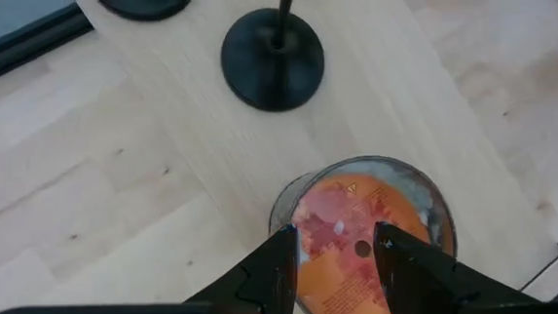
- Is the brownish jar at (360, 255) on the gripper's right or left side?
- Right.
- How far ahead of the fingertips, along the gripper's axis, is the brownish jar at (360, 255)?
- ~0.015 m.
